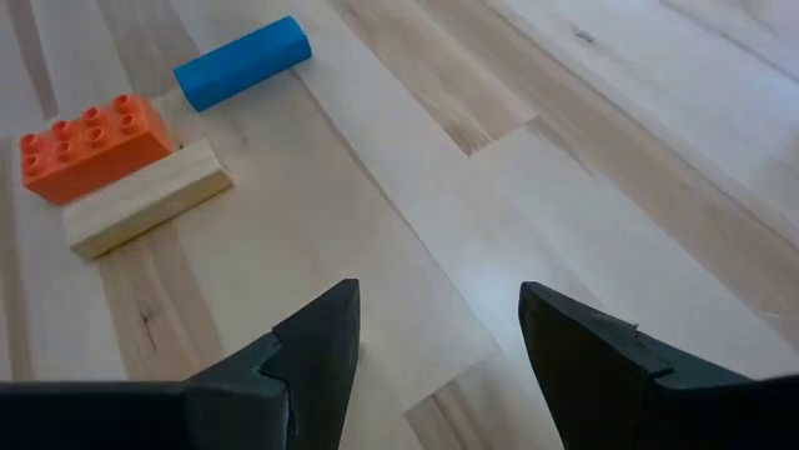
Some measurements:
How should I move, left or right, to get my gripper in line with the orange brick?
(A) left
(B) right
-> A
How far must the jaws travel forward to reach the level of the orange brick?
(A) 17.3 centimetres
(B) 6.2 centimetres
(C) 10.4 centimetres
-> C
